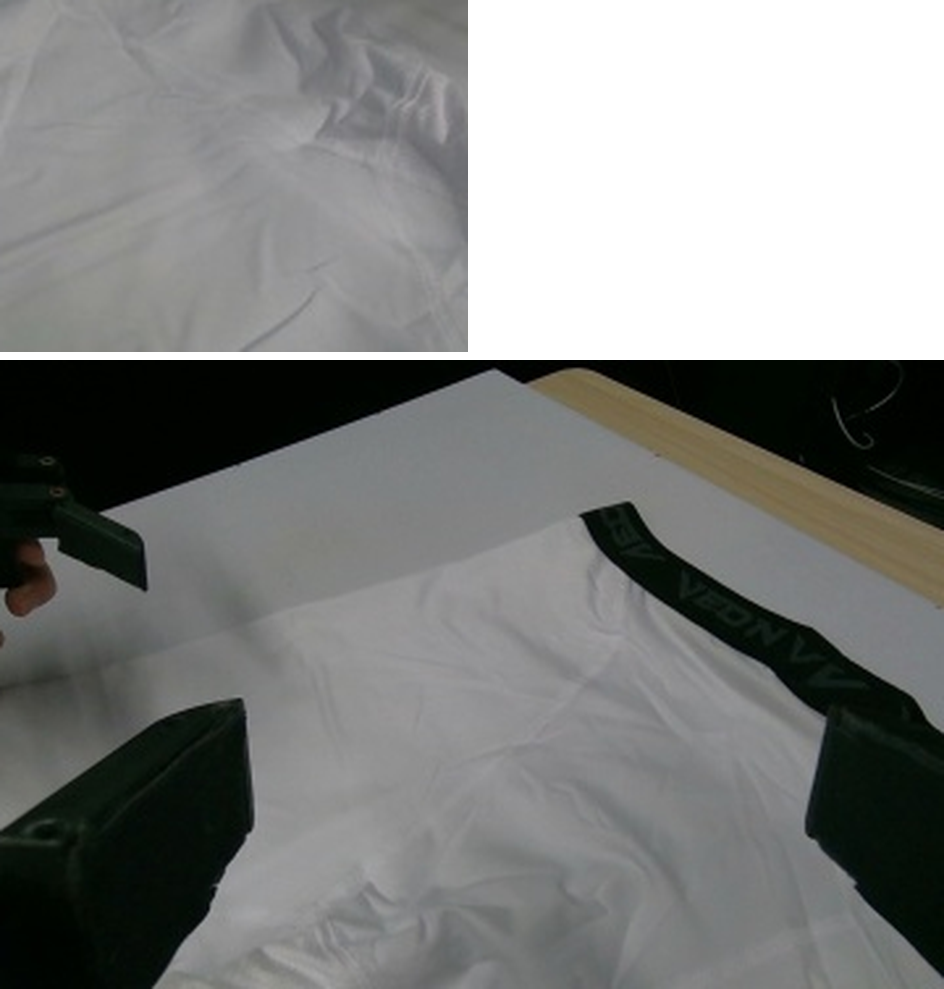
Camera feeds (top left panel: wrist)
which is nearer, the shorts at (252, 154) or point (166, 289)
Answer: point (166, 289)
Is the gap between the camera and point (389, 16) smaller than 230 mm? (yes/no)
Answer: No.
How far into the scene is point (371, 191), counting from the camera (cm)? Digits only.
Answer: 21.9
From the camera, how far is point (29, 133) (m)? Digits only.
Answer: 0.219
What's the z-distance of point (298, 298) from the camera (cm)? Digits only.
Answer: 18.9
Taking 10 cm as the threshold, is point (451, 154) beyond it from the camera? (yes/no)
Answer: Yes.
